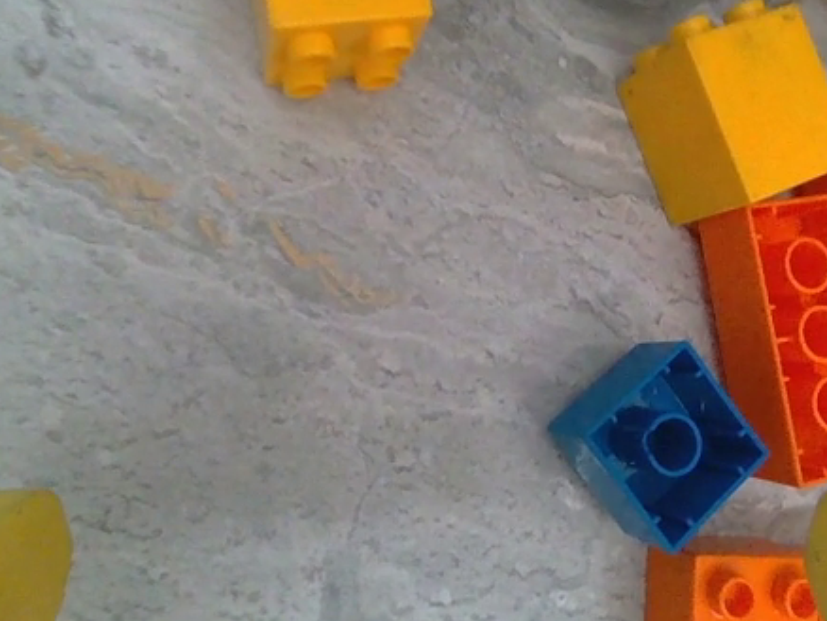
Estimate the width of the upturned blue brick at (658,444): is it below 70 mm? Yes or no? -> yes
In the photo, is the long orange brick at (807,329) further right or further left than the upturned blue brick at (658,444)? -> right
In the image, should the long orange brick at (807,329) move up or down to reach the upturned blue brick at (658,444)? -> down
